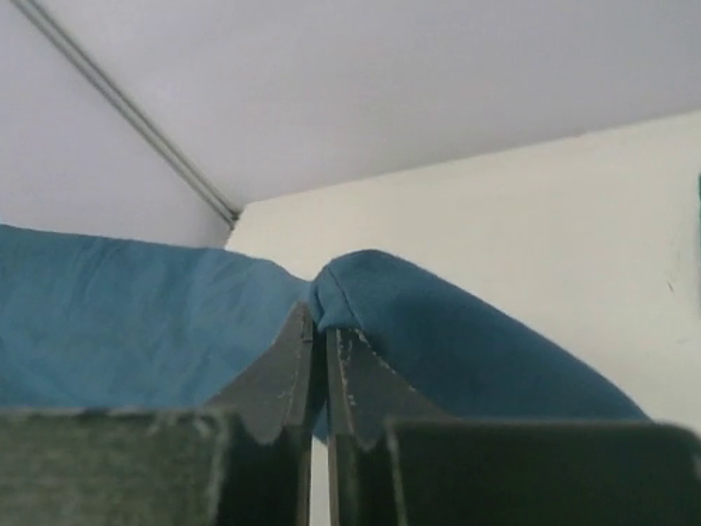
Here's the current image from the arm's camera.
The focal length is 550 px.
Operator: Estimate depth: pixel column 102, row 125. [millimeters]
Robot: 1024
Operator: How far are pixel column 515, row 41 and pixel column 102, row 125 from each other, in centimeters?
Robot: 76.5
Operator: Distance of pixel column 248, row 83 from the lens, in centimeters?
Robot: 94.3
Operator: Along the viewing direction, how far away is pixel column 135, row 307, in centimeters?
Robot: 21.2
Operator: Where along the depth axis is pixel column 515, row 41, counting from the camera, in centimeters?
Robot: 76.2
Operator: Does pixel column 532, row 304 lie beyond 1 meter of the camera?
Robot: no
